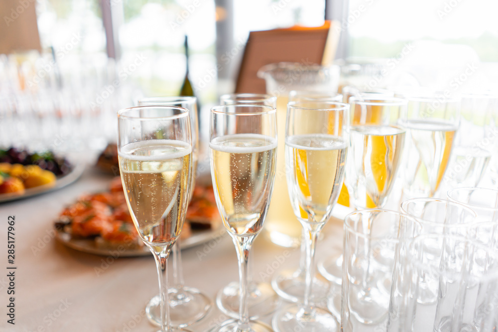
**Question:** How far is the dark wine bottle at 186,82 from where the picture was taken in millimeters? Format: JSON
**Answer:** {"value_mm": 975}

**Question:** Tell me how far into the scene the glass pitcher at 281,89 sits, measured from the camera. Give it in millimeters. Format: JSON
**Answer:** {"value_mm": 647}

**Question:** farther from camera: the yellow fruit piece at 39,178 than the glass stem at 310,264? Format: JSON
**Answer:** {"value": true}

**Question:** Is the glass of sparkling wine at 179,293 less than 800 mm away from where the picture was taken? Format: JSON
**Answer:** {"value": true}

